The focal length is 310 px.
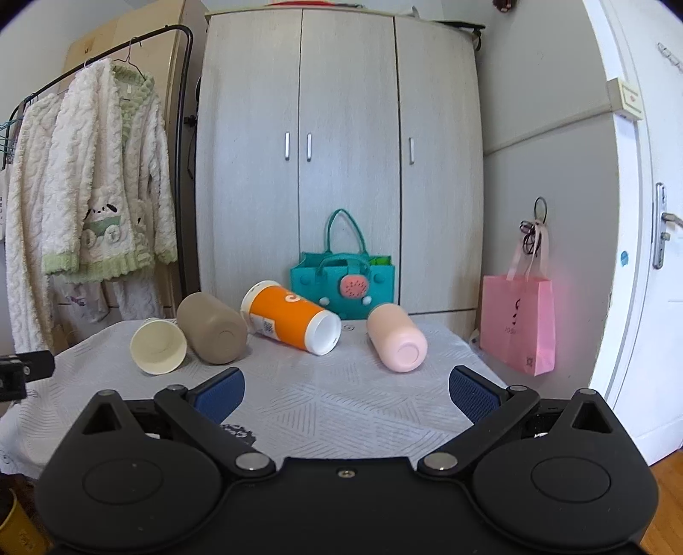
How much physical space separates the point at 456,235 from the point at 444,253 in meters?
0.084

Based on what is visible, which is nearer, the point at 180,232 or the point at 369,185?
the point at 180,232

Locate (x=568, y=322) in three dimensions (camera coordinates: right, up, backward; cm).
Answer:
(57.6, -6.3, -66.7)

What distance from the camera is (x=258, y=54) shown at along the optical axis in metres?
0.814

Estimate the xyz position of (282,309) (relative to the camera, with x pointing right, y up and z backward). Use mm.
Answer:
(-82, -16, -418)

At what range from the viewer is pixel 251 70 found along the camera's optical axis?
0.829 metres

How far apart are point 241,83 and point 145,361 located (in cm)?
94.6

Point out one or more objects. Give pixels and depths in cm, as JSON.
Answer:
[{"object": "tan cup", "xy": [211, 329], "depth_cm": 34.8}, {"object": "pink bag", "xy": [519, 327], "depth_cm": 79.5}, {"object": "grey wardrobe", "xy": [337, 171], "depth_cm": 97.3}, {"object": "teal bag", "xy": [344, 284], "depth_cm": 84.3}, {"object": "pink cup", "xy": [397, 338], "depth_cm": 35.2}]

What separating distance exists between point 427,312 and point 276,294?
820 mm

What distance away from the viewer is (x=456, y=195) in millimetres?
1058

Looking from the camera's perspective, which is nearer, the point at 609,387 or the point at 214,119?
the point at 609,387

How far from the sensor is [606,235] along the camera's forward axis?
1.728 ft

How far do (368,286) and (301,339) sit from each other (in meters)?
0.483

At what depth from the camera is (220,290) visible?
1004 millimetres

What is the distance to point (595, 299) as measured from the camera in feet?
1.880

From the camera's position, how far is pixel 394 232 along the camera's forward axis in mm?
1053

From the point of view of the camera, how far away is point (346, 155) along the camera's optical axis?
3.161 feet

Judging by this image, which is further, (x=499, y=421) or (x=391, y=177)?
(x=391, y=177)
